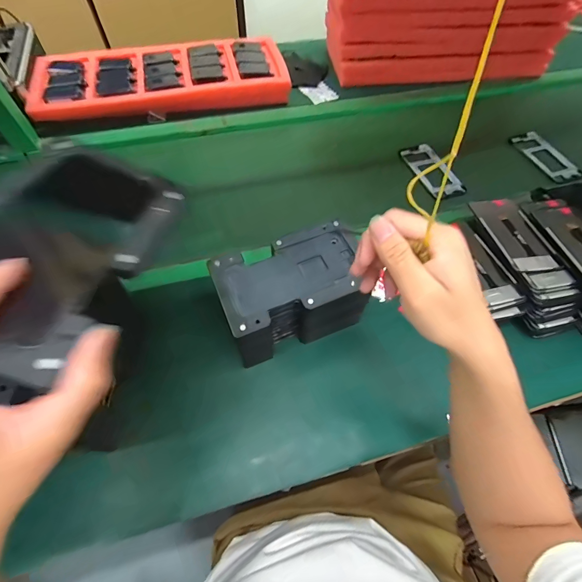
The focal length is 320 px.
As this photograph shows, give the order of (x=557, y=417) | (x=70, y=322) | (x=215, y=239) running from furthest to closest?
(x=557, y=417) > (x=215, y=239) > (x=70, y=322)

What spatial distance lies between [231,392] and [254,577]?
23.4cm

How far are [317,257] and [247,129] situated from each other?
1.716ft

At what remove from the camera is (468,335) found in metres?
0.230

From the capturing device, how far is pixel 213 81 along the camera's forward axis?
0.726 meters

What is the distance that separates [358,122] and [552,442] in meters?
1.139

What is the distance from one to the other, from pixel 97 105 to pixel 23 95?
146 millimetres

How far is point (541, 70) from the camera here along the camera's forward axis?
2.751ft

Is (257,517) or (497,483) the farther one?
(257,517)

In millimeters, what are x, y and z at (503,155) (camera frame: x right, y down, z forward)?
(495, -314, 741)

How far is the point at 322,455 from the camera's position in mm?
387

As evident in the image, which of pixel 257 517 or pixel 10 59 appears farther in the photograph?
pixel 10 59

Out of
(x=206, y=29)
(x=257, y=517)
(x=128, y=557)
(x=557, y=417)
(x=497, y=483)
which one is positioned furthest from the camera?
(x=206, y=29)

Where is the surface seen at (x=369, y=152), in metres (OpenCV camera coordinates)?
(0.204, -0.361, 0.830)

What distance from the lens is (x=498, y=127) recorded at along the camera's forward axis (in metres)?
0.721

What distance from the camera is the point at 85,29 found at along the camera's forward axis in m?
1.345

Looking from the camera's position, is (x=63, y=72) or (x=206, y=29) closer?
(x=63, y=72)

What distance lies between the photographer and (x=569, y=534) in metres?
0.295

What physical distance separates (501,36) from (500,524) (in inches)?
46.18

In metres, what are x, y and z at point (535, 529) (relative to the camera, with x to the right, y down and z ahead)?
(0.226, 0.221, 0.295)

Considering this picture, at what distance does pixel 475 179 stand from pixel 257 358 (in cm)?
77.9

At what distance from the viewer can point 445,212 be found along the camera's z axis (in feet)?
1.939

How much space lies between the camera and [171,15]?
1.437 meters
